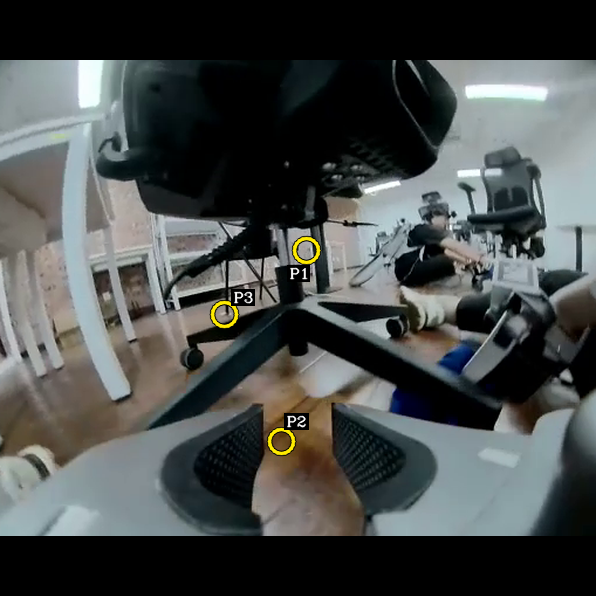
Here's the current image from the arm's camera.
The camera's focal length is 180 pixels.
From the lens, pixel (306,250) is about 4069 mm away.
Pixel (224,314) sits 1166 mm from the camera.
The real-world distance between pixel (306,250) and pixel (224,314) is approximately 3231 mm.
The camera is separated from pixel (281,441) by 205 mm.
